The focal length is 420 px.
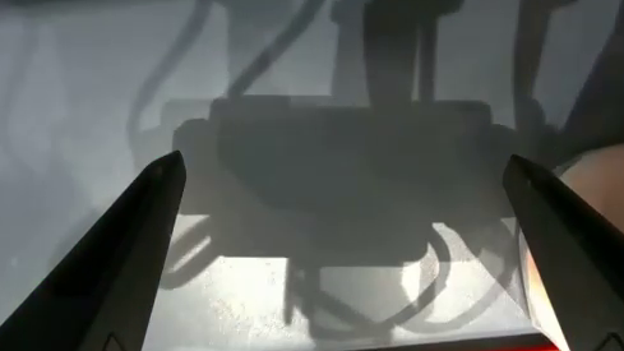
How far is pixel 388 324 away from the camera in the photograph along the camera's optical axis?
152 mm

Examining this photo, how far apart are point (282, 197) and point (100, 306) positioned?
7.5 cm

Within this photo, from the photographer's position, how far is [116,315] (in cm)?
8.4

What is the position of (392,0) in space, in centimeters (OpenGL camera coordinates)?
(2.5, 5.5, -13.3)

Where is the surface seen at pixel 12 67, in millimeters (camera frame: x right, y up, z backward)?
(-95, 34, -136)

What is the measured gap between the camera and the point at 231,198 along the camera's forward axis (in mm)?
143

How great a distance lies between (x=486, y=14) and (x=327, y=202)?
7.9cm

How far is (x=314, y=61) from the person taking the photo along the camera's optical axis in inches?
5.36

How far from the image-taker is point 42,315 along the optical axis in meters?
0.075

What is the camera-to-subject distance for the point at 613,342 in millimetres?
82

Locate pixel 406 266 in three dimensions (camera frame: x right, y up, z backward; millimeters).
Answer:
(33, -32, -148)

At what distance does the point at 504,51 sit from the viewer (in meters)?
0.136

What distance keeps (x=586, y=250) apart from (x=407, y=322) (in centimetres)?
7.7

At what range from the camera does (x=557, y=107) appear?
0.458 feet

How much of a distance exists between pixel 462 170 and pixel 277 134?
0.064 metres

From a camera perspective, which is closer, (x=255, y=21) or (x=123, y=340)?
(x=123, y=340)

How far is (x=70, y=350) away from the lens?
6.8 cm

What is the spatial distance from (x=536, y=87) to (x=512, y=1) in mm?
28

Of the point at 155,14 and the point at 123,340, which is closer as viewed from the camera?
the point at 123,340

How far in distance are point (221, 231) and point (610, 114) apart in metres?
0.137

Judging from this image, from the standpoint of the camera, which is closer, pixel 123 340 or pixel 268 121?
pixel 123 340
